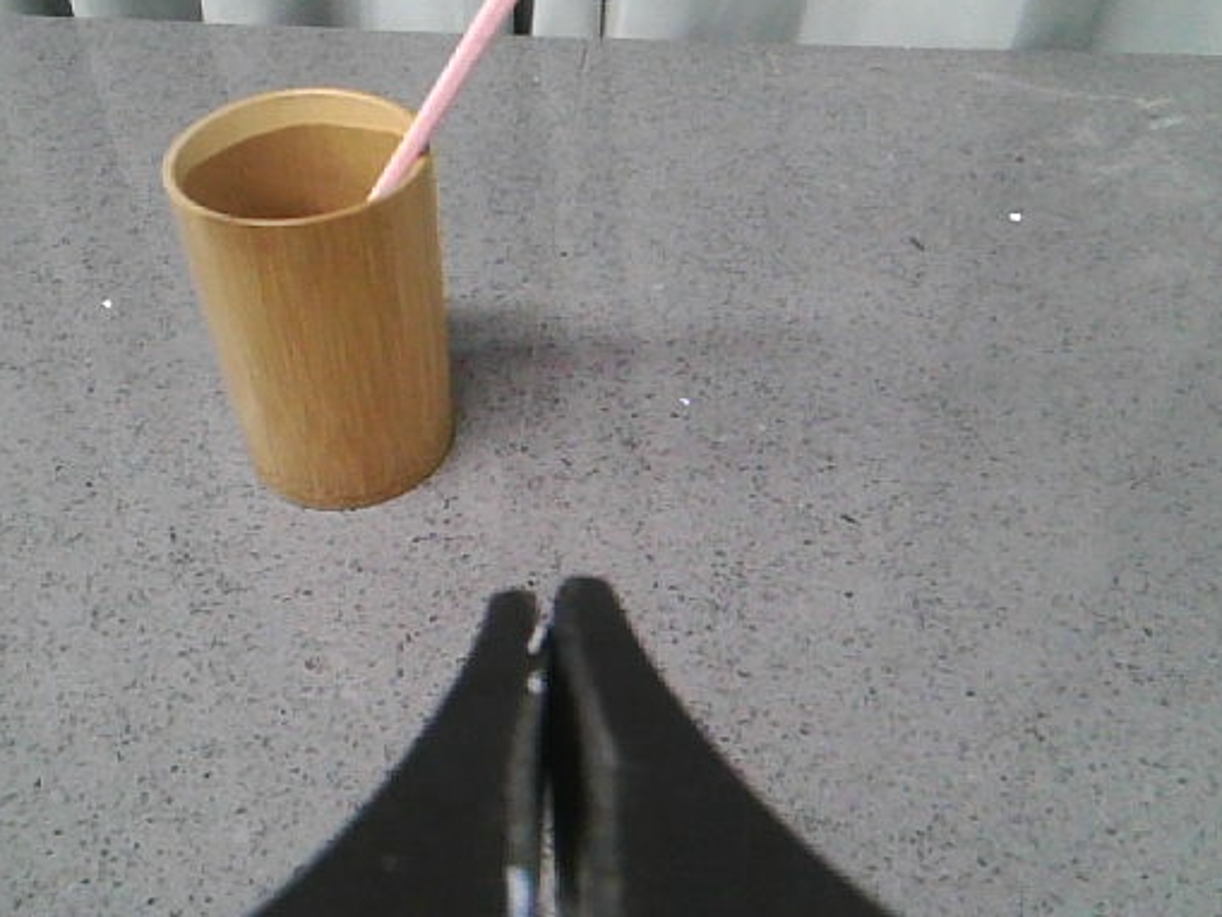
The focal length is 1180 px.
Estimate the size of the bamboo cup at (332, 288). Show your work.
True size ≈ 14.6 cm
Edges: (274, 93), (394, 495)
Apparent size = √((394 − 274)² + (495 − 93)²) = 420 px
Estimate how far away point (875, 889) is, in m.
0.327
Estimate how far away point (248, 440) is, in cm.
42.3
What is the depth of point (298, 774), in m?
0.354
